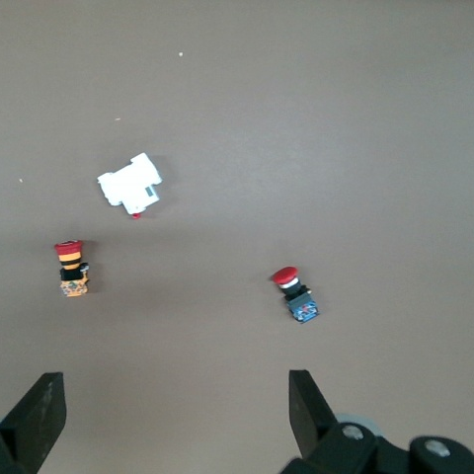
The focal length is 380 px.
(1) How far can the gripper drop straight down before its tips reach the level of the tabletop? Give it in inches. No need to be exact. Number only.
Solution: 16
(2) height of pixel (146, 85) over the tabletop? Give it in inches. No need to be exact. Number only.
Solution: 0
